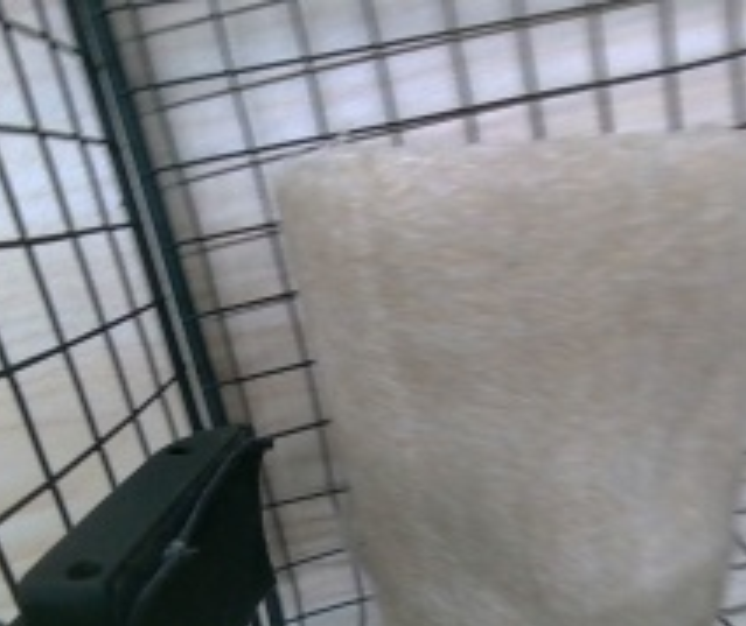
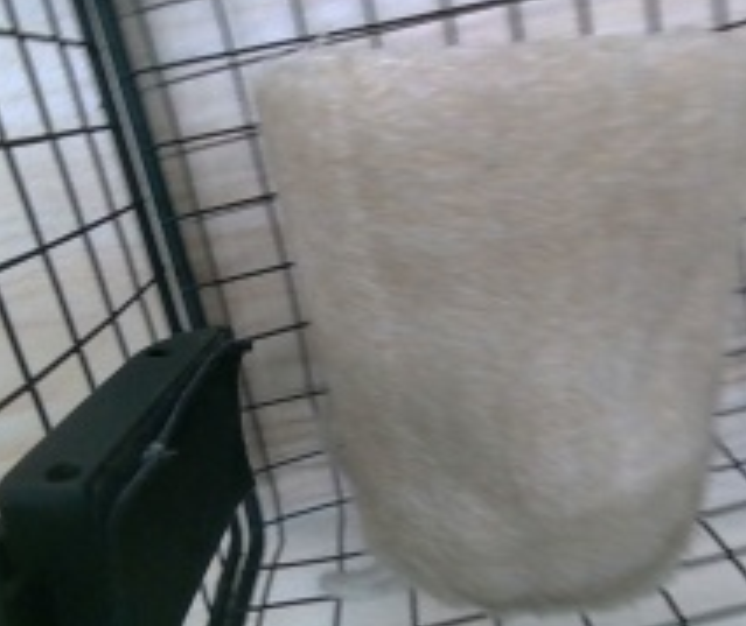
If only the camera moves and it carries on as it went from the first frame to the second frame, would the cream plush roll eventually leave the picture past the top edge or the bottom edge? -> The top edge.
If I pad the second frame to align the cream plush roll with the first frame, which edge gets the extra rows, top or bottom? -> Top.
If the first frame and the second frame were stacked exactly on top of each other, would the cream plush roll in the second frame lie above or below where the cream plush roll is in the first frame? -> Above.
